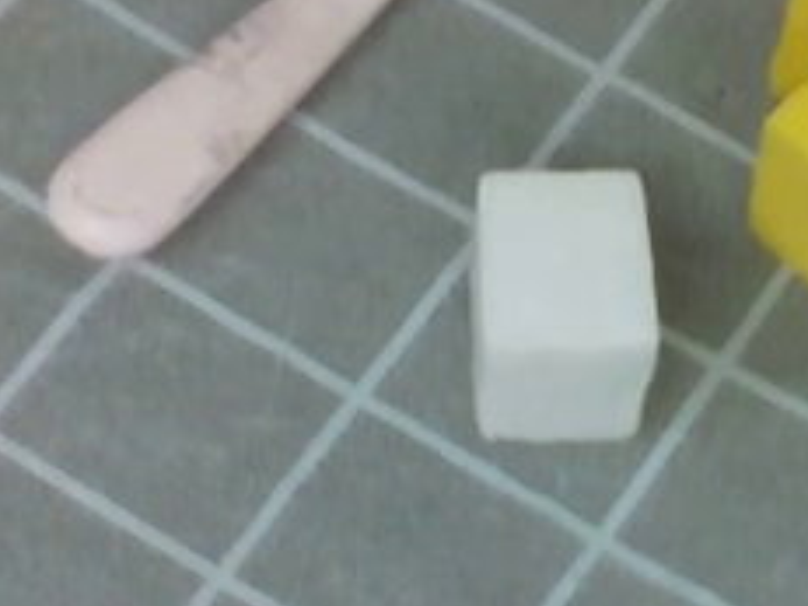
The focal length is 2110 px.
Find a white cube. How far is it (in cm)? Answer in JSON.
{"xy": [561, 264], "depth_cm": 33.6}
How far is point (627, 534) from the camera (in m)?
0.358
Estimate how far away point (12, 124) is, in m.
0.380
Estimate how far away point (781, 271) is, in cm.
38.1
